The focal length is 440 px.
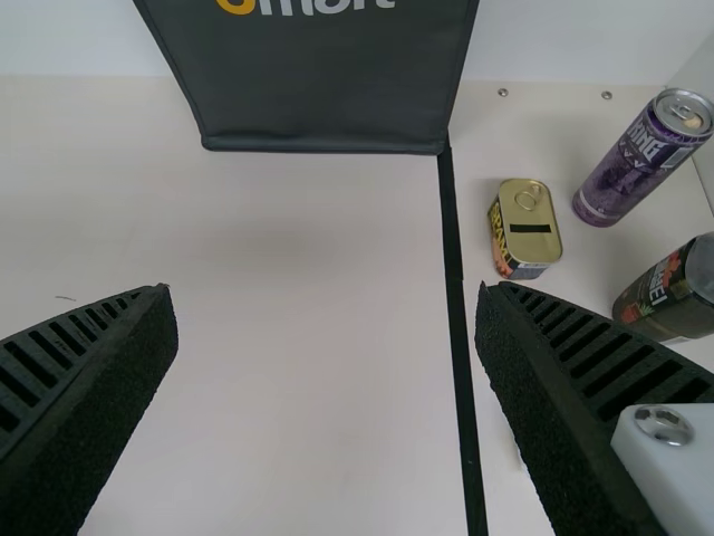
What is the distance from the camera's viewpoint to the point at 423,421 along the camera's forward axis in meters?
0.41

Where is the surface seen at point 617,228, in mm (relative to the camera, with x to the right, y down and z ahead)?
(301, -45, 503)

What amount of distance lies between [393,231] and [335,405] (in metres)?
0.20

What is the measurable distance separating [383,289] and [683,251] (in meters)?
0.27

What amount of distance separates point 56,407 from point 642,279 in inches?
18.39

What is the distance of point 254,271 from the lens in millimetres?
471

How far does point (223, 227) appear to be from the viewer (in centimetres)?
49.3

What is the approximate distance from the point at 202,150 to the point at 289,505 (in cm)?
40.7

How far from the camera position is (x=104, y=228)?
0.49 m

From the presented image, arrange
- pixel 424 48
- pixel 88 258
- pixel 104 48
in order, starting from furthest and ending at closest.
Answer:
1. pixel 104 48
2. pixel 88 258
3. pixel 424 48

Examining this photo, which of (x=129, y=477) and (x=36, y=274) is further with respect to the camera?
(x=36, y=274)

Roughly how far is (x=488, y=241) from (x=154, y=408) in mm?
384

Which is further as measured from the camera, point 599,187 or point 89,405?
point 599,187

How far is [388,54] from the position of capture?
0.42 m

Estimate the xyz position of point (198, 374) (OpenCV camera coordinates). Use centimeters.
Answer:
(-15.6, 10.4, 42.5)

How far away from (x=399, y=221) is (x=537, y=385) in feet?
1.40

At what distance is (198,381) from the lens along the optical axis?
42.2 cm

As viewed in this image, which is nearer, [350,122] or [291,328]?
[291,328]

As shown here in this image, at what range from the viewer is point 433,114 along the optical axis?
1.596 ft

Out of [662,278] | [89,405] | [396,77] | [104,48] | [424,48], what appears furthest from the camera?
[104,48]

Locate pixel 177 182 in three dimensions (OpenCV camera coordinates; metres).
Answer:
(-0.213, -0.100, 0.517)

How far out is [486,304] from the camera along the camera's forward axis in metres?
0.11

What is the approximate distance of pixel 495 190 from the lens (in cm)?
52.2
